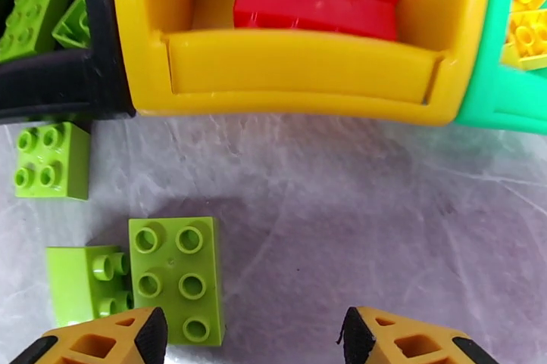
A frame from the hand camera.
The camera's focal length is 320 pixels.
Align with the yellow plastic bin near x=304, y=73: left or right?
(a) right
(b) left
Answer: (a)
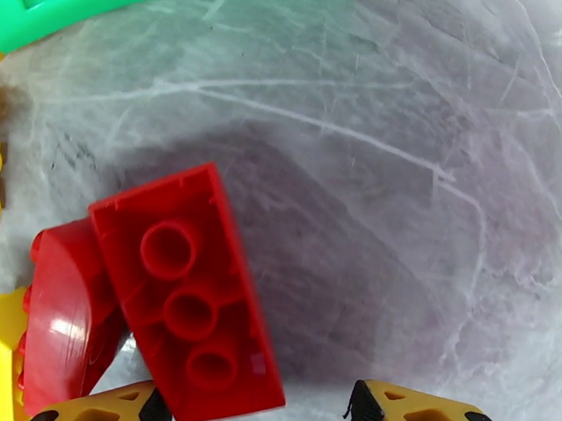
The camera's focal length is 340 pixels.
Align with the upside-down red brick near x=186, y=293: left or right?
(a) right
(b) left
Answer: (b)
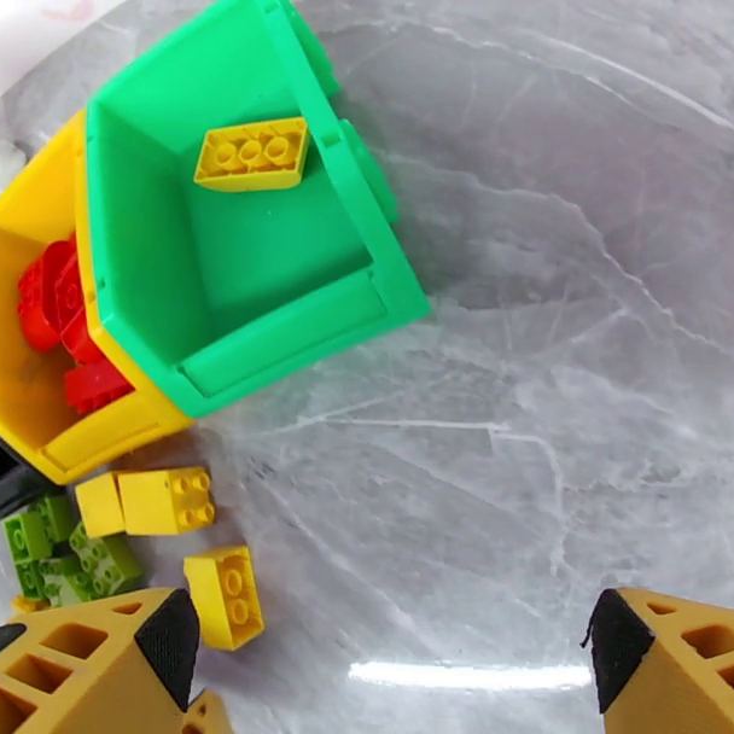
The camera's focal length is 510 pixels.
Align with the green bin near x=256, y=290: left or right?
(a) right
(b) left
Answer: (b)
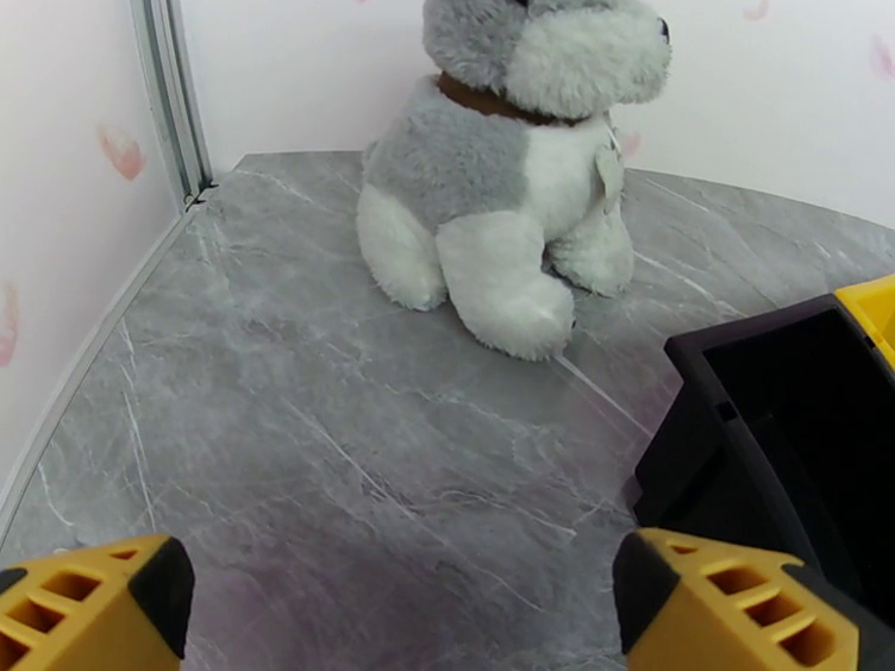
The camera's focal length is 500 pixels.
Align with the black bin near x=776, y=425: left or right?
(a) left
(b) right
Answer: (b)
